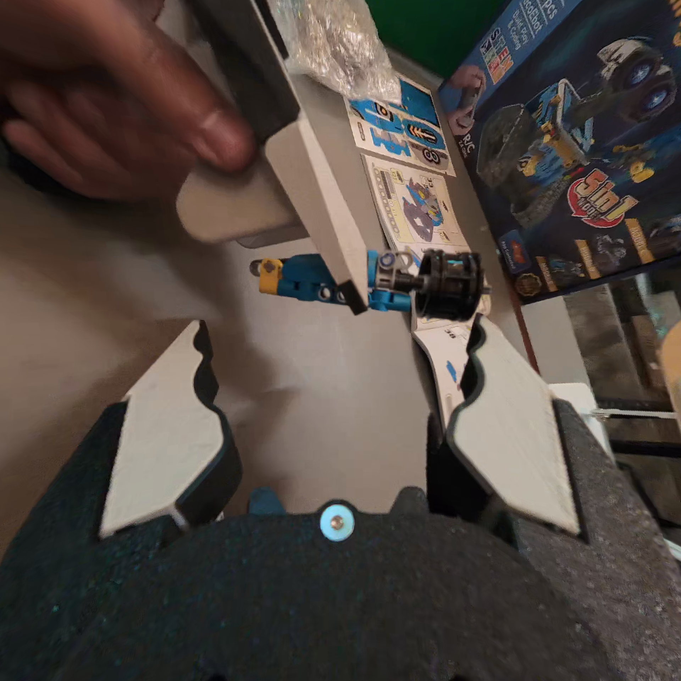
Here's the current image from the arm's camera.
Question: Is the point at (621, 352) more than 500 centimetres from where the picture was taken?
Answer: No

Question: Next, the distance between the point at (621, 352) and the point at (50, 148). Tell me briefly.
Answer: It's about 390.3 centimetres.

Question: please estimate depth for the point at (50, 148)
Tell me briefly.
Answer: About 11.2 centimetres.

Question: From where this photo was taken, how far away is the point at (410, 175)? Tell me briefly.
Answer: It's 31.7 centimetres away.

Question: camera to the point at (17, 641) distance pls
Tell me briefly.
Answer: 4.2 centimetres or so.

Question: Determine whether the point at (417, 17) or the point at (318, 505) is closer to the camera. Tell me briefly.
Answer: the point at (318, 505)

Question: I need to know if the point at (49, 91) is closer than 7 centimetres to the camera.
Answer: No

